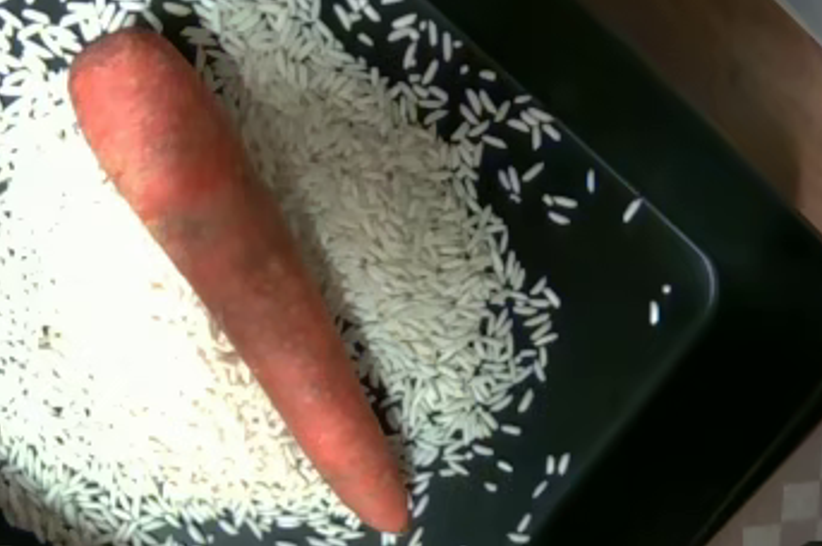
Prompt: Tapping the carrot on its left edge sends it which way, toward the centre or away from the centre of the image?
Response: toward the centre

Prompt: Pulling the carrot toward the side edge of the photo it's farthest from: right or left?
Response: right

